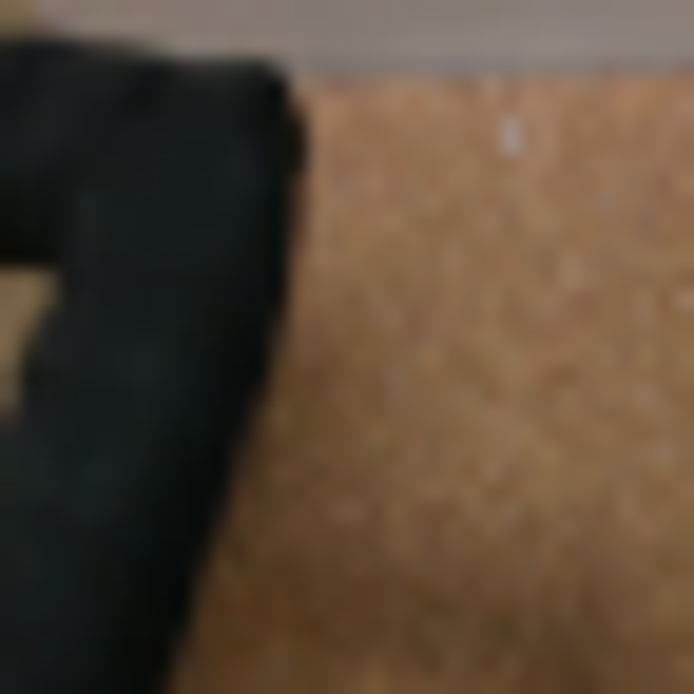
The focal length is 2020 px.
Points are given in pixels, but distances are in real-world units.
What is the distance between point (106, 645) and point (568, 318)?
0.234 metres

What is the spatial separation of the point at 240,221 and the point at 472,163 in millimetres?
228

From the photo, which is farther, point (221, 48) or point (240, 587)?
point (221, 48)

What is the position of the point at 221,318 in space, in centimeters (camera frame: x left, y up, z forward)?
(1.6, 0.4, 25.8)

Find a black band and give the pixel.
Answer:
(48, 645)

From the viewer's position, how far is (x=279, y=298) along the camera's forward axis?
26.9 centimetres

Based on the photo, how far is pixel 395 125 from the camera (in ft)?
1.647

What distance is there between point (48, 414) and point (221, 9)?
0.285 metres

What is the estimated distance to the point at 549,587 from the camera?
1.337ft

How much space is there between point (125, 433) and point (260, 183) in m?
0.042

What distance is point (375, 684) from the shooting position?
0.403 meters

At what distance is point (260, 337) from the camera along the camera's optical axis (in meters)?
0.262

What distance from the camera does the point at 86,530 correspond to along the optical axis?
0.240 m

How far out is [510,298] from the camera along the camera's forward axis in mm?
458

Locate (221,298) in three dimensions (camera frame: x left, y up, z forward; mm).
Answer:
(16, 6, 260)

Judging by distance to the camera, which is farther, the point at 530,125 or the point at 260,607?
the point at 530,125

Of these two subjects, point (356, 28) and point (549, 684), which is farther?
point (356, 28)

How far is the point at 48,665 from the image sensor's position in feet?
0.757
